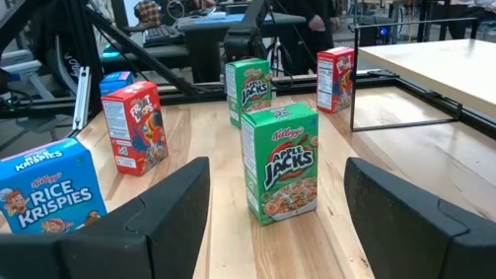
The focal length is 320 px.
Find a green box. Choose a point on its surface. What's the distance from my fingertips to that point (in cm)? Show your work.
Where the fingertips would meet: at (281, 172), depth: about 10.9 cm
Green box: at (281, 164), depth: about 33.2 cm
Ahead = object depth - fingertip depth = 33.2 - 10.9 = 22.3 cm
Right of the fingertips: about 2.2 cm
Down from the fingertips: about 2.9 cm
Straight-line distance = sqrt(ahead^2 + right^2 + down^2) = sqrt(22.3^2 + 2.2^2 + 2.9^2) = 22.6 cm
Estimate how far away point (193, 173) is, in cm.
9.1
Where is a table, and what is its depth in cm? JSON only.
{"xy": [494, 62], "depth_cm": 37.0}
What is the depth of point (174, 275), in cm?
7.2
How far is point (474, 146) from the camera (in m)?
0.494
